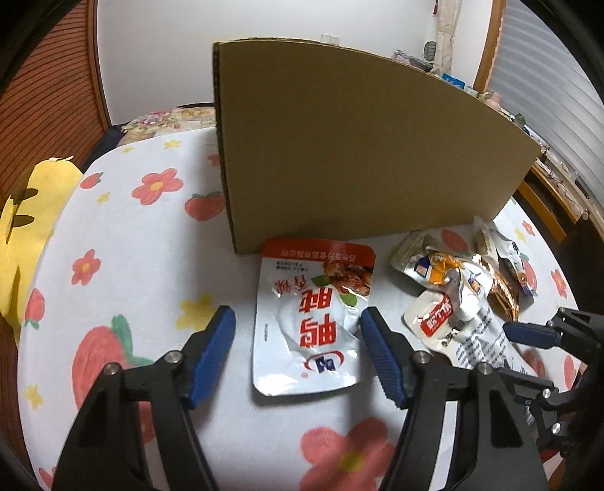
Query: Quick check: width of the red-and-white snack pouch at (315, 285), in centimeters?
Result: 5.3 cm.
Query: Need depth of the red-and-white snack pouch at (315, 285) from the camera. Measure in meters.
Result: 0.123 m.
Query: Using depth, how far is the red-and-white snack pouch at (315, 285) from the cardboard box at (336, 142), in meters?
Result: 0.073 m.
